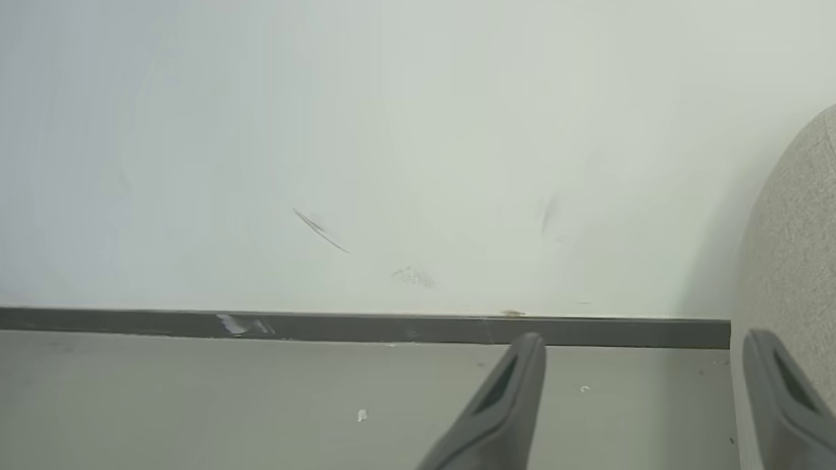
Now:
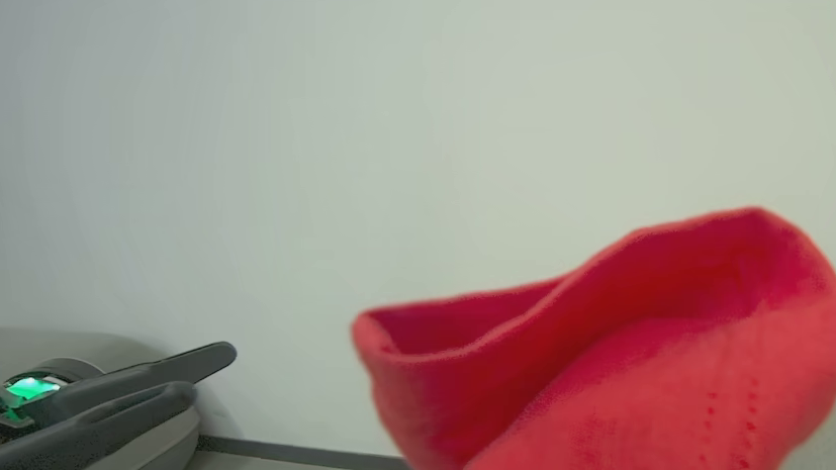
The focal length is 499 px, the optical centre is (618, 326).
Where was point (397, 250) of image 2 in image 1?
out of view
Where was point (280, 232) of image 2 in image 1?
out of view
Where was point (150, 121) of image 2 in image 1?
out of view
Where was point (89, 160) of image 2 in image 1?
out of view
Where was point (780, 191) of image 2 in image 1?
out of view
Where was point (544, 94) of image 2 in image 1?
out of view
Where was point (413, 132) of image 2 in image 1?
out of view
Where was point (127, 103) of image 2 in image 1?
out of view
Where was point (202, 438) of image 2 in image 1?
out of view
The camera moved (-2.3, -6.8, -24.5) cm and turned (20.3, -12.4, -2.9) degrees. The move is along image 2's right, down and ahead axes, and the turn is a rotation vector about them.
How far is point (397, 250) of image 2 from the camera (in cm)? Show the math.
Same point in image 1: out of view, so can't triangulate
Depth ≈ 73.3 cm
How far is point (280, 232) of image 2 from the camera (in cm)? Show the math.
Same point in image 1: out of view, so can't triangulate
Depth ≈ 78.5 cm
